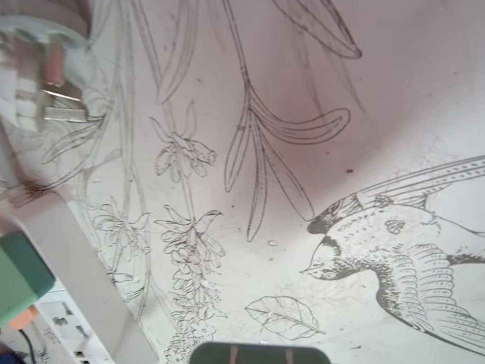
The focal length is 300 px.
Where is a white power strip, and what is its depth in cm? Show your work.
Pixel: (84, 309)
Edge pixels: (40, 313), (106, 274)
Apparent size = sqrt((106 - 40)^2 + (313 - 274)^2) = 77 px
True size ≈ 5.5 cm
Depth = focal length * true size / apparent size = 300 * 5.5 / 77 = 21.4 cm
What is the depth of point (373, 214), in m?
0.138
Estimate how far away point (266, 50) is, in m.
0.124
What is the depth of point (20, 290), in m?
0.178
